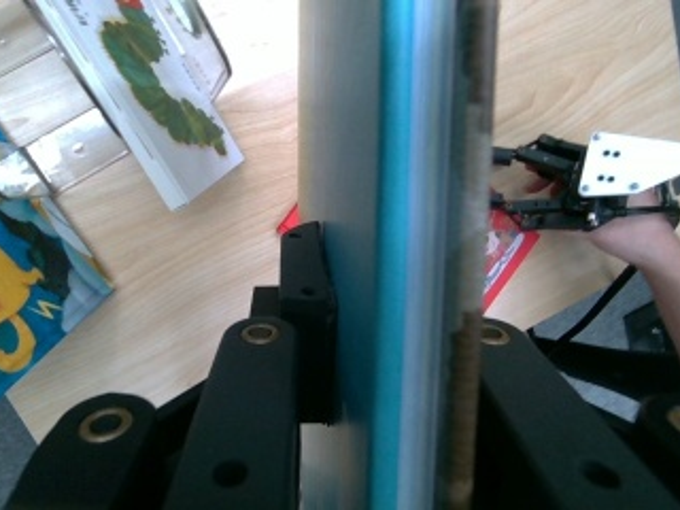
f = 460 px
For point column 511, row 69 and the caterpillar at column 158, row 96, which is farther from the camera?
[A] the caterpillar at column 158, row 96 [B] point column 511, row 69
[B] point column 511, row 69
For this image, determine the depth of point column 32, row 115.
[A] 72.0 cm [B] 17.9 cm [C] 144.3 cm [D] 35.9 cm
[D] 35.9 cm
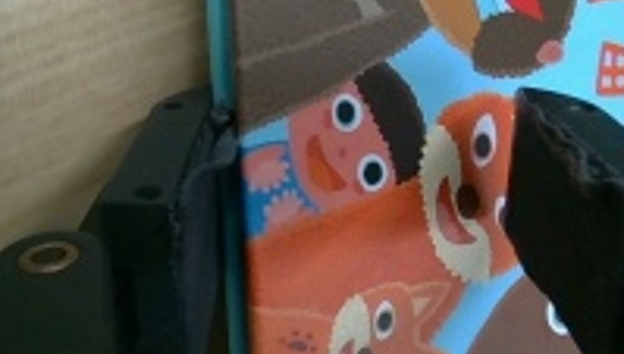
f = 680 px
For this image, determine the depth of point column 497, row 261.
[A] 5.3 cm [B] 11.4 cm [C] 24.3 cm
[B] 11.4 cm
